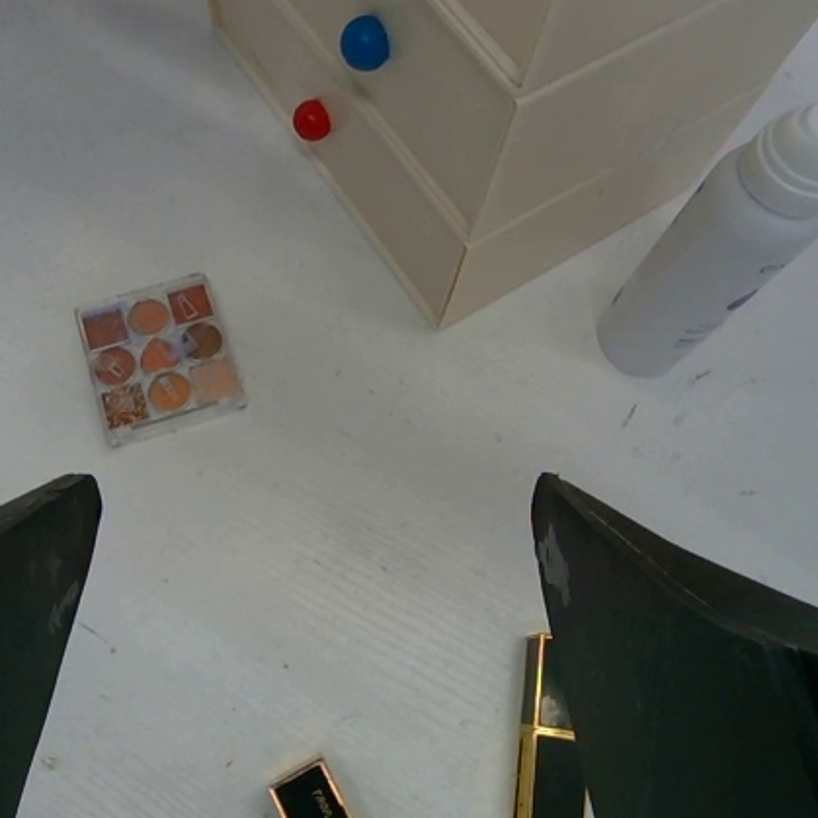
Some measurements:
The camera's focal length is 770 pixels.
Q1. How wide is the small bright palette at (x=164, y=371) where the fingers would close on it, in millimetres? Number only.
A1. 65

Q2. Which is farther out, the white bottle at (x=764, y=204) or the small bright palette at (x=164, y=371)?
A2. small bright palette

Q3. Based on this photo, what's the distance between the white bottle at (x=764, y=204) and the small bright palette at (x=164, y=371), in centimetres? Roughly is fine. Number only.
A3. 25

